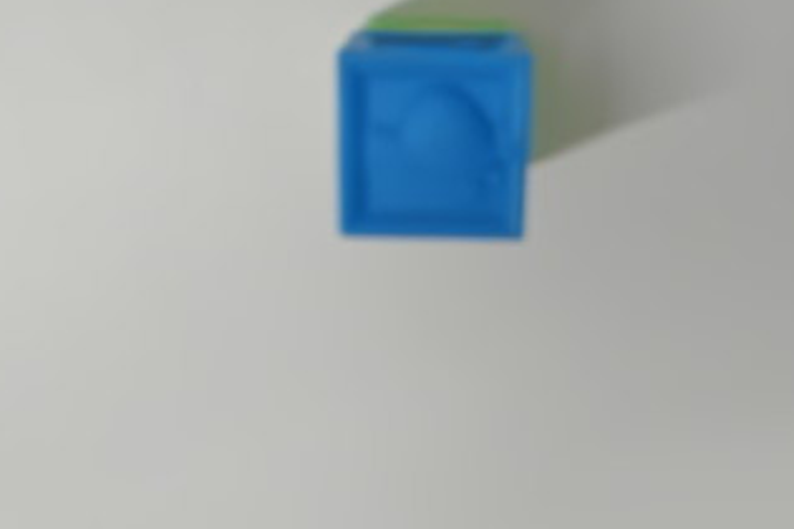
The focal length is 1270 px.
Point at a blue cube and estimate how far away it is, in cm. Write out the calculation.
Position in the image: (434, 102)
Edges: (340, 132), (526, 136)
Size in the image = sqrt((526 - 340)**2 + (136 - 132)**2) = 186 px
Actual size ~ 5.2 cm
Distance from the camera = focal length * actual size / size in the image = 1270 * 5.2 / 186 = 35.5 cm
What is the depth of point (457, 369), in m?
0.48
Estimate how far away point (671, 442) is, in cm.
48.9
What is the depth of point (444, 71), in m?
0.35
